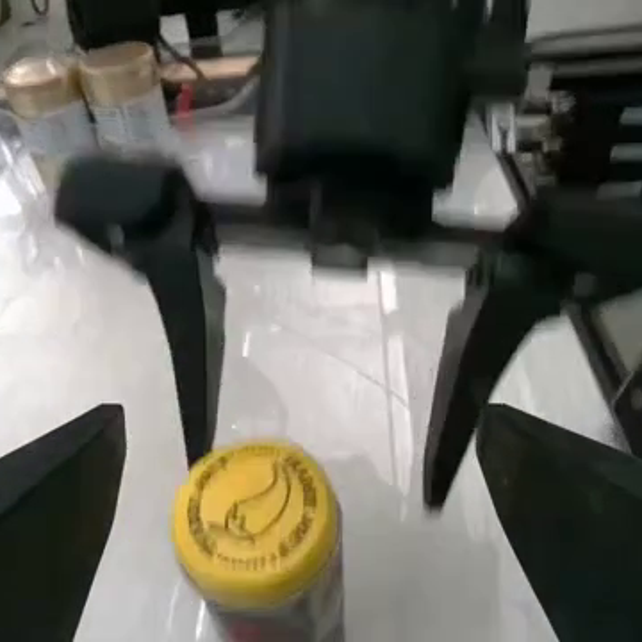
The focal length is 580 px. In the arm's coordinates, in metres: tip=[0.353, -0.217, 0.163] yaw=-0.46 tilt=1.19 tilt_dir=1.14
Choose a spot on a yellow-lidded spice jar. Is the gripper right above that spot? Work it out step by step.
Yellow-lidded spice jar: pixel (255, 523)
Where the gripper would land: (305, 581)
Offset right in the image ≈ -0.013 m
Offset up in the image ≈ 0.015 m
Image right, in the arm's axes = (cos(yaw), sin(yaw)) = (cos(-0.46), sin(-0.46)) = (0.896, -0.444)
Image up, in the arm's axes = (-sin(yaw), cos(yaw)) = (0.444, 0.896)
Move = offset right * image right + offset up * image up = -0.013 * (0.896, -0.444) + 0.015 * (0.444, 0.896) = (-0.005, 0.019) m
Target = tip + move = (0.353, -0.217) + (-0.005, 0.019) = (0.348, -0.198) m
Distance to move = sqrt((-0.005)^2 + 0.019^2) = 0.01965 m
Lined up (within 0.02 m)? 0.01965 < 0.02, so yes
